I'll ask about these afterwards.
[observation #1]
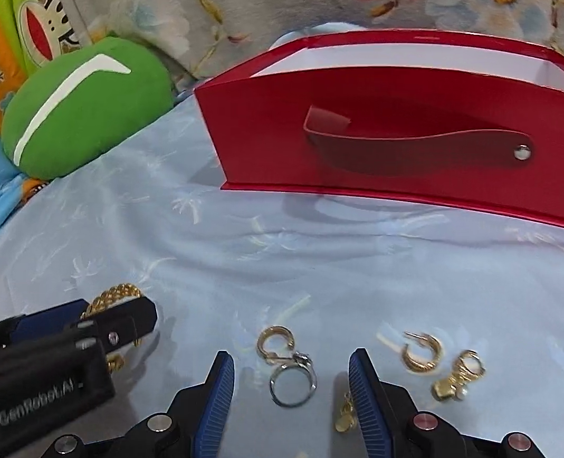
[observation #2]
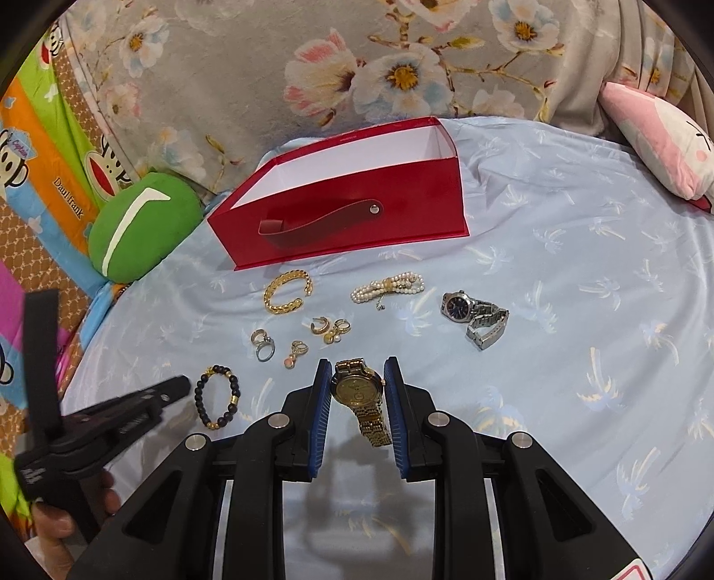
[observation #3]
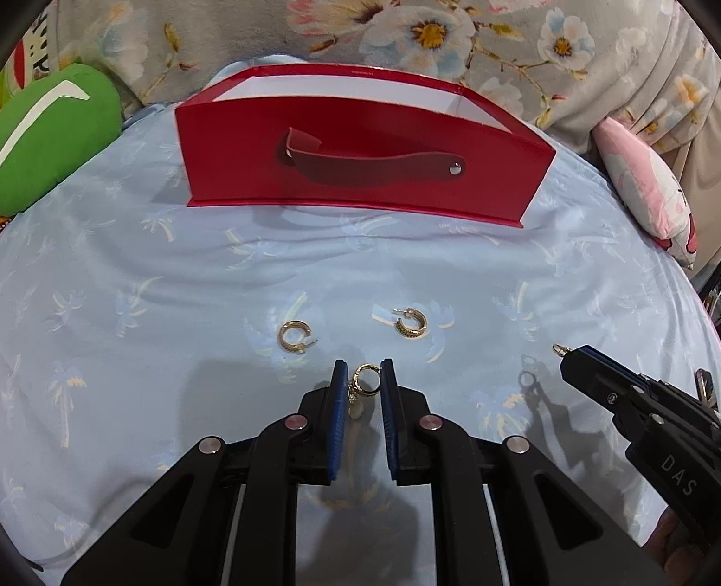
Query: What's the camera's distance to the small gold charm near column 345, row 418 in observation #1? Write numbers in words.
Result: eleven centimetres
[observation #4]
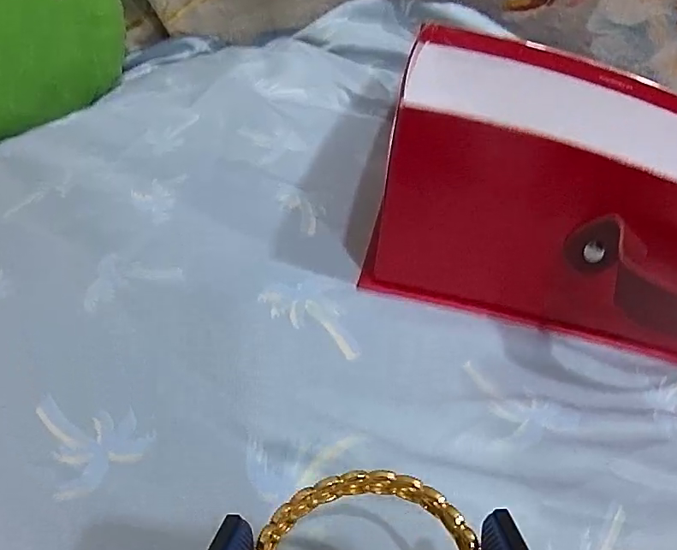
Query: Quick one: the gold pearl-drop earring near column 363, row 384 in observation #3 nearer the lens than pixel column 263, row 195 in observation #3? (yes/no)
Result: yes
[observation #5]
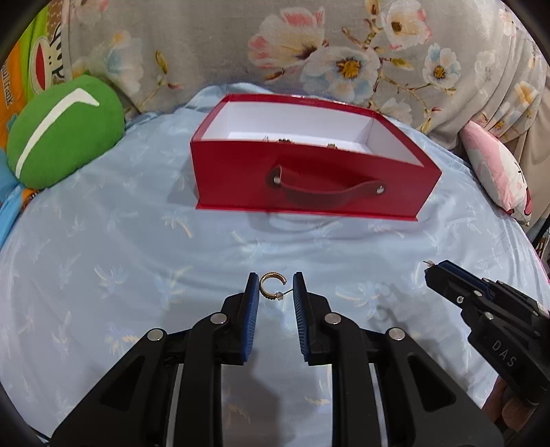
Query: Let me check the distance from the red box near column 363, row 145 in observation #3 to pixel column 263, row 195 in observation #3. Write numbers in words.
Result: nine centimetres
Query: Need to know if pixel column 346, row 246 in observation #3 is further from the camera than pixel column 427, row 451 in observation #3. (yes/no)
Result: yes
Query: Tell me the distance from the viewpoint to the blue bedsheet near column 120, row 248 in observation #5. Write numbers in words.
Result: twenty centimetres
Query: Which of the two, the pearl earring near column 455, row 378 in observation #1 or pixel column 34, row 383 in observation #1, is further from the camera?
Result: the pearl earring near column 455, row 378 in observation #1
